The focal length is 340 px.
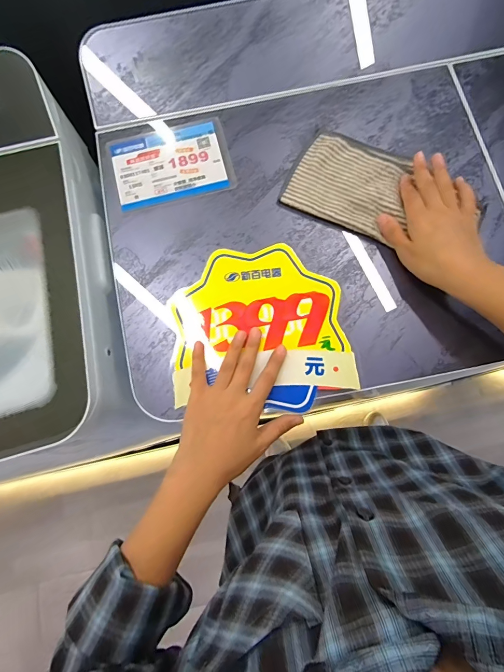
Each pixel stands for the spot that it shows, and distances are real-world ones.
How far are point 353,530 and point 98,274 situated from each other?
438 millimetres

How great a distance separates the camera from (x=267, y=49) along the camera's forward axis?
0.449m

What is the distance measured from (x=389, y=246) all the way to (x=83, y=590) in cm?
46.8

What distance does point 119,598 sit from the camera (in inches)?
11.27

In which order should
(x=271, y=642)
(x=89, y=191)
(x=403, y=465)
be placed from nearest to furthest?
(x=271, y=642), (x=403, y=465), (x=89, y=191)

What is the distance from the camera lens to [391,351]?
0.380 metres

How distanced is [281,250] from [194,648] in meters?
0.372

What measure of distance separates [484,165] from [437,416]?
3.867 feet

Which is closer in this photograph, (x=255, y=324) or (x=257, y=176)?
(x=255, y=324)

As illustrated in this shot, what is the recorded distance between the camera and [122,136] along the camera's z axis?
449 millimetres

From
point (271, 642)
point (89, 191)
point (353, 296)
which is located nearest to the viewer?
point (271, 642)

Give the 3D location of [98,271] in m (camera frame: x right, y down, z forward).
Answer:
(-0.218, -0.092, 0.481)

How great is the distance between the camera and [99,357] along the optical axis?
0.428 metres

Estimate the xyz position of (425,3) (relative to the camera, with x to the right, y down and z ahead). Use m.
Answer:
(0.234, -0.449, 0.456)

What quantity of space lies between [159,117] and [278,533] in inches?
20.09

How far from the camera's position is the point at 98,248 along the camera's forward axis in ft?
1.627

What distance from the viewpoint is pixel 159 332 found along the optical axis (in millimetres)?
395

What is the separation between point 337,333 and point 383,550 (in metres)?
0.218

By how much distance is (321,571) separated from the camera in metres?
0.229

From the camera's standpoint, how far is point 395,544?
226 millimetres

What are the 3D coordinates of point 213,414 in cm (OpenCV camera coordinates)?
(-3.9, 8.0, 34.3)

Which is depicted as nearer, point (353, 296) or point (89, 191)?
point (353, 296)

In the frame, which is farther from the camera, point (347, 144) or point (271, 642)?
point (347, 144)
